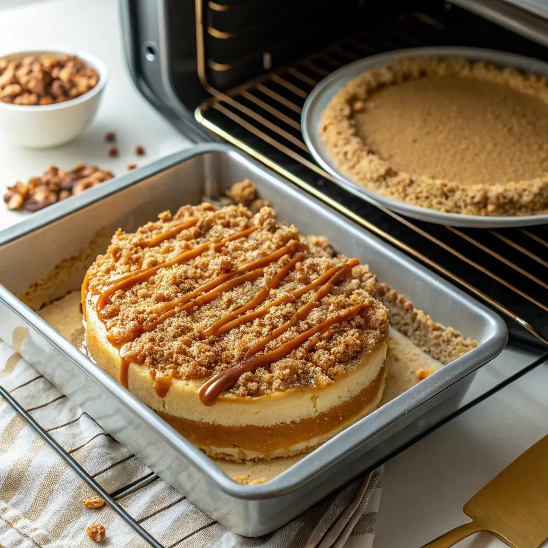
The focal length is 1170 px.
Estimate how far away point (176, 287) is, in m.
0.75
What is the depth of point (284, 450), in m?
0.71
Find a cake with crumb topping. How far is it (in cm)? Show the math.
Location: (237, 329)
Edges: (86, 275), (382, 385)
Size in pixels = sqrt((382 - 86)^2 + (385 - 275)^2) = 316 px
True size ≈ 19.5 cm
Depth = focal length * true size / size in pixels = 1170 * 19.5 / 316 = 72.2 cm
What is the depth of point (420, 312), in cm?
78.9
